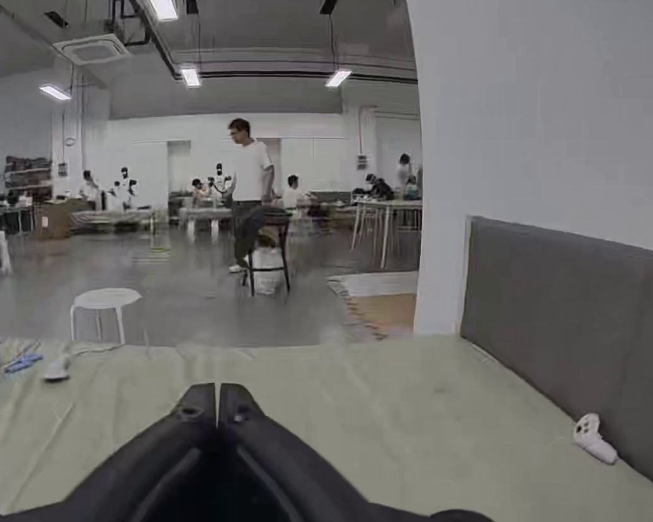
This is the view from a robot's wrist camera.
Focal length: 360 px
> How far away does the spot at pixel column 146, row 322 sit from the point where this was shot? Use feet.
About 7.8 ft.
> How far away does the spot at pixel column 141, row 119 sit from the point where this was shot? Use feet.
About 23.1 ft.
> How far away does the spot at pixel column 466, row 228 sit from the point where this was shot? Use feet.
About 3.8 ft.
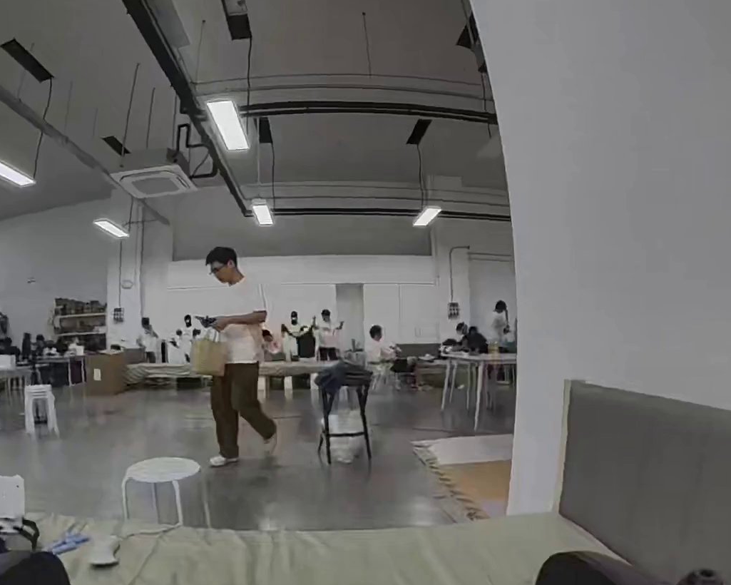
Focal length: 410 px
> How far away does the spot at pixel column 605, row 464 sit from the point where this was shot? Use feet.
About 2.8 ft.
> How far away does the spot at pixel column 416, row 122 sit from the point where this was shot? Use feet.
About 27.1 ft.
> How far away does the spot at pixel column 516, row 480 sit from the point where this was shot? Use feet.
About 4.7 ft.
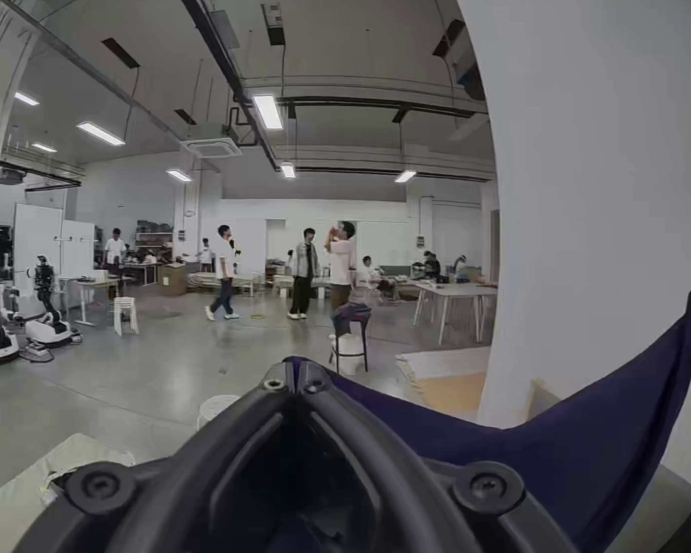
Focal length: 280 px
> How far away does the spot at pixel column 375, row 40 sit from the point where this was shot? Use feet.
About 14.1 ft.
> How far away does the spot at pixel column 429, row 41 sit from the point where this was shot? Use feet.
About 13.7 ft.
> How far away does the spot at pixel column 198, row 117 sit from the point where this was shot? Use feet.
About 22.4 ft.
